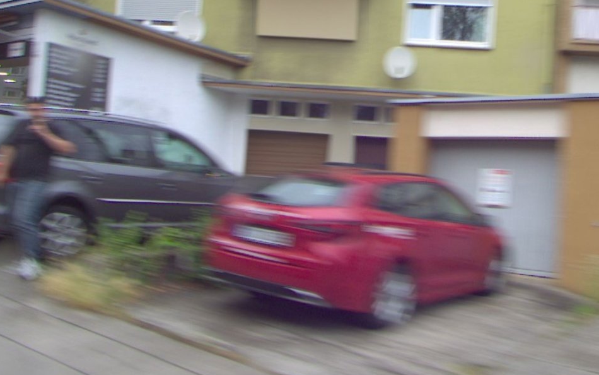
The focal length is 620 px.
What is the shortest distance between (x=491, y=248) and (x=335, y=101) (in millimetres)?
10000

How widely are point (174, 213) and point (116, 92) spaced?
23.4ft

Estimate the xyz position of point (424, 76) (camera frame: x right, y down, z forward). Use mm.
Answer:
(3366, -2860, 16425)

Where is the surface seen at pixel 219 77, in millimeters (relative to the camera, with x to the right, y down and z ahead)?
(-2094, -2839, 17014)

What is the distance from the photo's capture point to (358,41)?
55.1ft

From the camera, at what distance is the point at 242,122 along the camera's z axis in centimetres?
1739

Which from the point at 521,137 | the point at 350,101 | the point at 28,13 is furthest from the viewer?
the point at 350,101

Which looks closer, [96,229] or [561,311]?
[561,311]

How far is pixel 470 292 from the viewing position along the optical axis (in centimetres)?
761

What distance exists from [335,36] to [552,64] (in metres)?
5.87

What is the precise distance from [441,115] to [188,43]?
7647 millimetres

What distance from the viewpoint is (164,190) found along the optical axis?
8.22m

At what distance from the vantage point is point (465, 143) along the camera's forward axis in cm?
1045

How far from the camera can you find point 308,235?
5.23 m

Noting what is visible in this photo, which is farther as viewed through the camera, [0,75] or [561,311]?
[0,75]

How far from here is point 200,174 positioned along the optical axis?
8731 millimetres

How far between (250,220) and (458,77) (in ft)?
39.5

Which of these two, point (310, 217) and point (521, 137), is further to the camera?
point (521, 137)

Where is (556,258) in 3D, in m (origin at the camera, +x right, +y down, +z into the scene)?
(4.03, 1.07, 9.35)

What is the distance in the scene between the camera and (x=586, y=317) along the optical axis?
7010 mm

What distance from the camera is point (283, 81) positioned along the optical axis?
17141mm

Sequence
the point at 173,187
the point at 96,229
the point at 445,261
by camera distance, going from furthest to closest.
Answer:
the point at 173,187
the point at 96,229
the point at 445,261

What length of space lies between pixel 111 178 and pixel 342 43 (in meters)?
10.5
